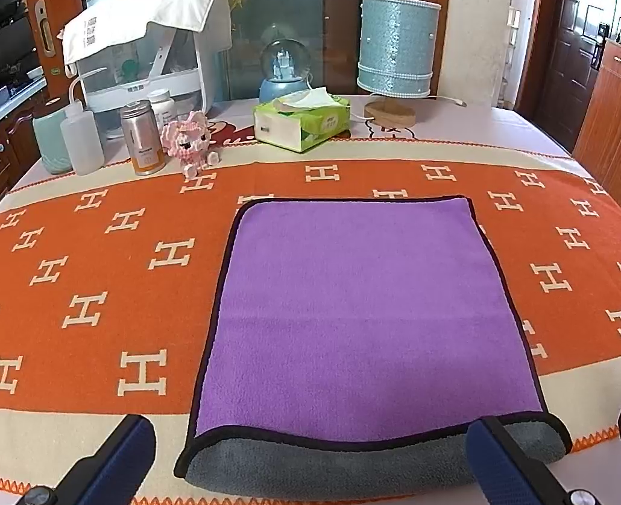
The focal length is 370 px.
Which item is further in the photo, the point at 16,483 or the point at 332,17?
the point at 332,17

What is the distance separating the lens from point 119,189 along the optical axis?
51.7cm

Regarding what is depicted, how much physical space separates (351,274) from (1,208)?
655 millimetres

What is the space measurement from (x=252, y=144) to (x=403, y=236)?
0.320 meters

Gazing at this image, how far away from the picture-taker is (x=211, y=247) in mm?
408

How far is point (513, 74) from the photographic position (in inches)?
106.29

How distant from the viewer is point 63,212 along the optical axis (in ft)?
1.589

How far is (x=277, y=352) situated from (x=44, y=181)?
1.961 ft

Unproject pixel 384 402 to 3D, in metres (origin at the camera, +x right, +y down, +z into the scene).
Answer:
(0.058, 0.114, 0.266)

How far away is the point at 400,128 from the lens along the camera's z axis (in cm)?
65.8

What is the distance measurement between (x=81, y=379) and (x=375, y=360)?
10.54 inches

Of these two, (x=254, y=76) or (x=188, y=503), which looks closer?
(x=188, y=503)

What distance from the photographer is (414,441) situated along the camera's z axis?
231 millimetres

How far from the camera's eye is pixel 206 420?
25.3 cm

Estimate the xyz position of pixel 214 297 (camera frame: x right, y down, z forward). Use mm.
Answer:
(-94, 42, 353)

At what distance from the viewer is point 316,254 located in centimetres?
38.7

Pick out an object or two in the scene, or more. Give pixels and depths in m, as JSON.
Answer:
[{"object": "green tissue box", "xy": [303, 122], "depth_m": 0.534}, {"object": "pink toy", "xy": [189, 140], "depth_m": 0.499}, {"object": "blue lamp", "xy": [398, 47], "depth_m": 0.551}, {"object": "purple towel", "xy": [363, 315], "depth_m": 0.329}, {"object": "orange H-patterned cloth", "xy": [68, 279], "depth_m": 0.375}]

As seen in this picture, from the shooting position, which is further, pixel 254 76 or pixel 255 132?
pixel 254 76
